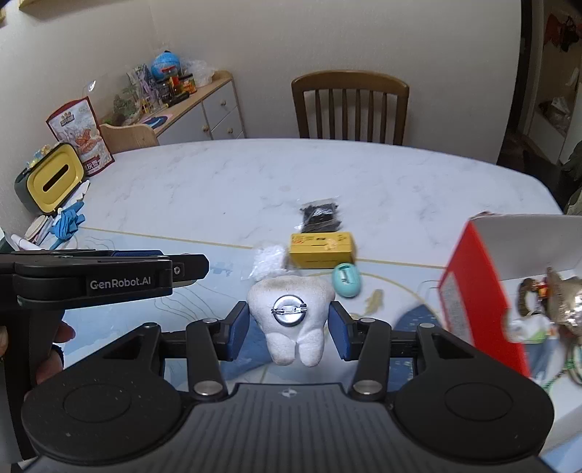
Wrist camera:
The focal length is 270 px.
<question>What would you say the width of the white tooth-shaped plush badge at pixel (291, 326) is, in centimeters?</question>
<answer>Maybe 3.6 centimetres.</answer>
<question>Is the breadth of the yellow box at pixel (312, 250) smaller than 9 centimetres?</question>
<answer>yep</answer>
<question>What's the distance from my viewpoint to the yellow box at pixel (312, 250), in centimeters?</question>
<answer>30.4 centimetres.</answer>
